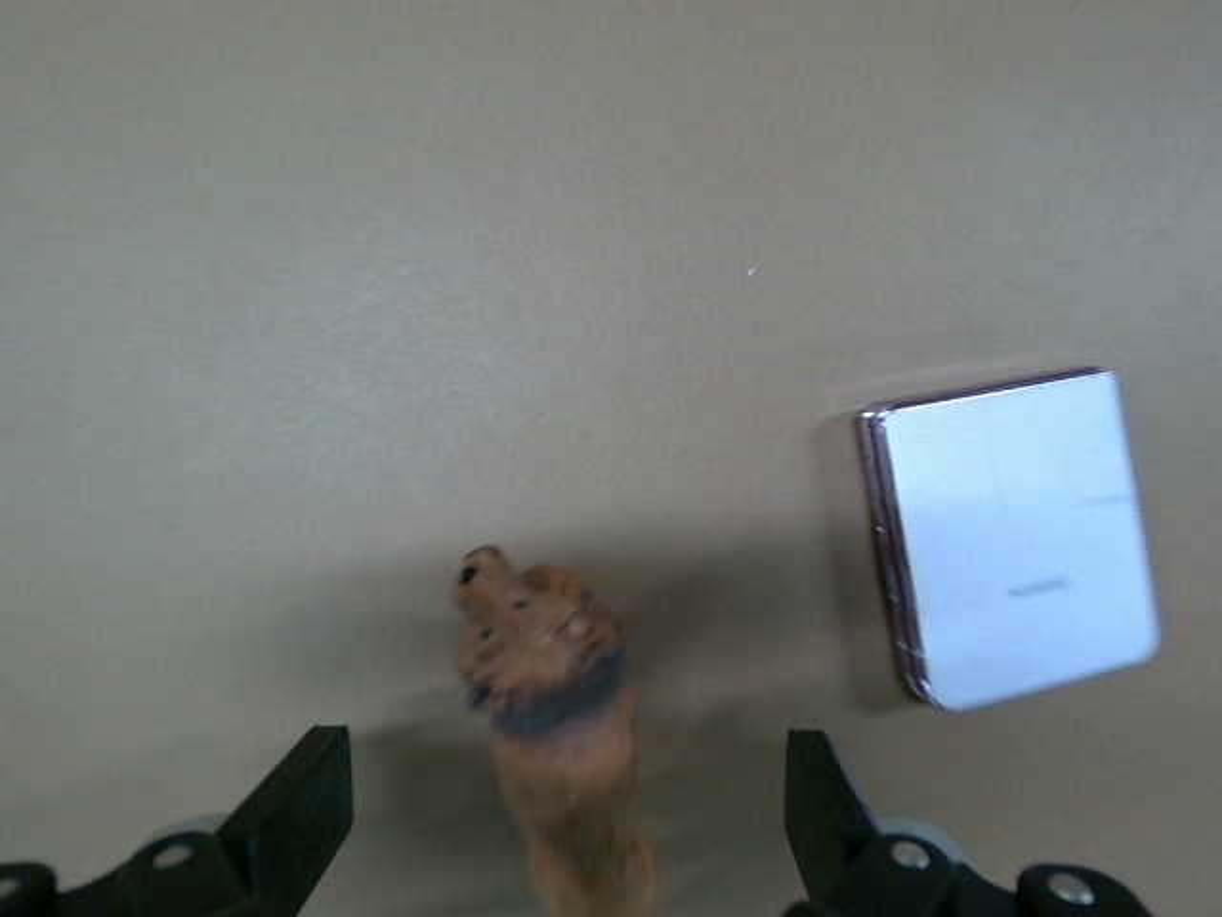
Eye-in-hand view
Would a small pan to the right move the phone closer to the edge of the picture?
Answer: No
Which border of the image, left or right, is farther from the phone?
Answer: Left
